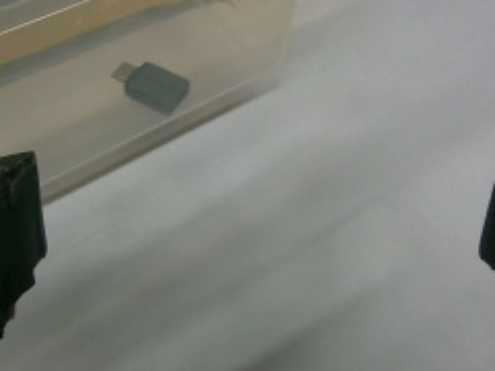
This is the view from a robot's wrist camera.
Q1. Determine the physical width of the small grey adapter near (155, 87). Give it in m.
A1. Around 0.014 m across.

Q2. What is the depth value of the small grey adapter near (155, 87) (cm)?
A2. 14.9 cm.

